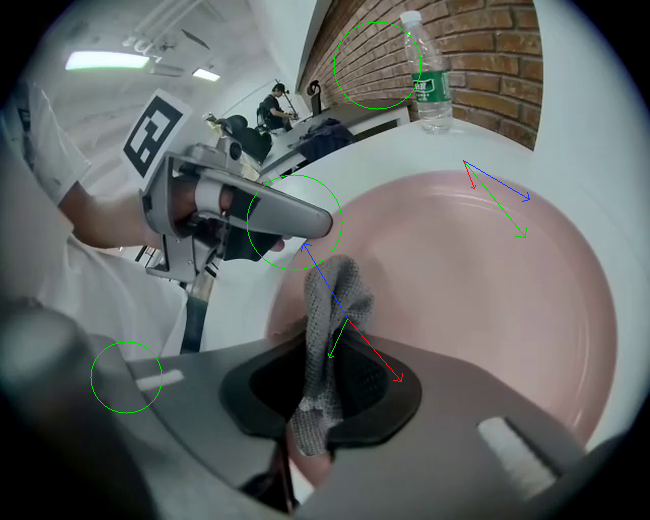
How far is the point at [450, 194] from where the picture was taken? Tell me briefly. Close to 0.114 m.
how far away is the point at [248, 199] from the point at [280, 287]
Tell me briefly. Around 0.071 m.
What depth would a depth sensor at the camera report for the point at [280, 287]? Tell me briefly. Around 0.120 m.
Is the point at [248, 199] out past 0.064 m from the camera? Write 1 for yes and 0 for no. 1
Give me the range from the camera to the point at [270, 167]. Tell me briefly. 0.650 m from the camera.
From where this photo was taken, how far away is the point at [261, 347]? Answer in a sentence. I'd estimate 0.070 m.
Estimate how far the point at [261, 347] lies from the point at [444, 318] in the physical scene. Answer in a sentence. The distance is about 0.115 m.
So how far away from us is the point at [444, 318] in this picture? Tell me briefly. Depth: 0.085 m.
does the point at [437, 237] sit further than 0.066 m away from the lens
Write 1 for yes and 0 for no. 1
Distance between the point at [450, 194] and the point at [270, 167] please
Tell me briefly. Around 0.739 m.
